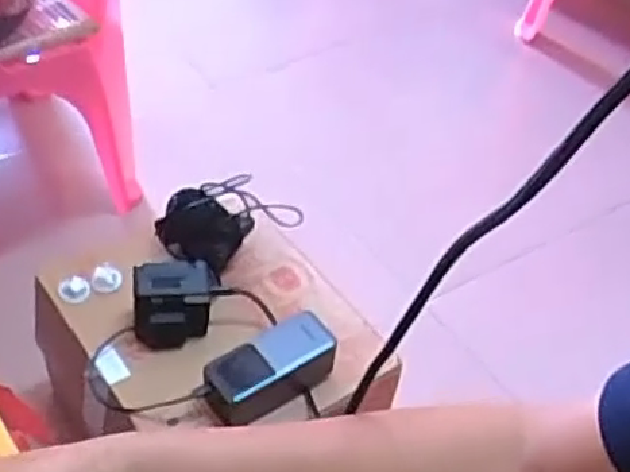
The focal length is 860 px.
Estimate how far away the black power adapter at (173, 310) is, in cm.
88.7
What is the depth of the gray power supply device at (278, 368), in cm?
84.9
